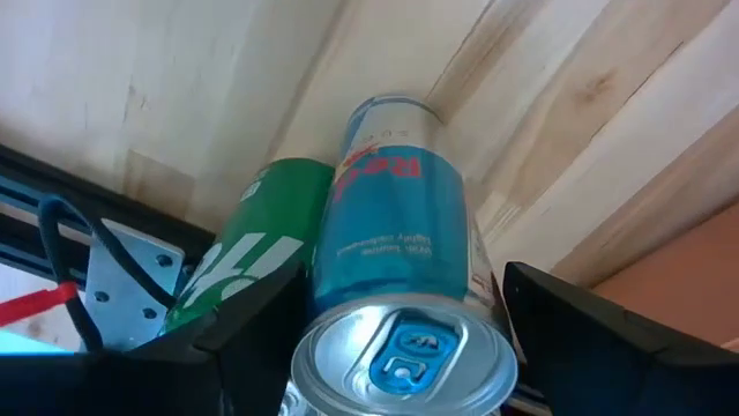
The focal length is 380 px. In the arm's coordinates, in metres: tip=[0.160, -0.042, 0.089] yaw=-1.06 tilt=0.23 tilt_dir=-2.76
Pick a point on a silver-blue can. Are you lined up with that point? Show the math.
Silver-blue can: at (404, 353)
Where the gripper would land: (407, 277)
Offset right in the image ≈ -0.002 m
Offset up in the image ≈ 0.003 m
Image right, in the arm's axes = (cos(yaw), sin(yaw)) = (cos(-1.06), sin(-1.06)) = (0.489, -0.872)
Image up, in the arm's axes = (-sin(yaw), cos(yaw)) = (0.872, 0.489)
Move = offset right × image right + offset up × image up = -0.002 × (0.489, -0.872) + 0.003 × (0.872, 0.489) = (0.002, 0.003) m
Goal = tip + move = (0.160, -0.042) + (0.002, 0.003) = (0.162, -0.039) m
Length of the move = √(0.002² + 0.003²) = 0.004 m
Lined up (within 0.02 m)? 0.004 < 0.02, so yes
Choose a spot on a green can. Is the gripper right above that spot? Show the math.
Green can: at (270, 231)
Where the gripper would land: (407, 277)
Offset right in the image ≈ -0.053 m
Offset up in the image ≈ -0.014 m (as if seen from straight overhead; perspective puts the point's pixel above the landing spot)
Image right, in the arm's axes = (cos(yaw), sin(yaw)) = (cos(-1.06), sin(-1.06)) = (0.489, -0.872)
Image up, in the arm's axes = (-sin(yaw), cos(yaw)) = (0.872, 0.489)
Move = offset right × image right + offset up × image up = -0.053 × (0.489, -0.872) + (-0.014) × (0.872, 0.489) = (-0.038, 0.039) m
Goal = tip + move = (0.160, -0.042) + (-0.038, 0.039) = (0.122, -0.003) m
Length of the move = √((-0.038)² + 0.039²) = 0.054 m
Lined up (within 0.02 m)? 0.054 ≥ 0.02, so no
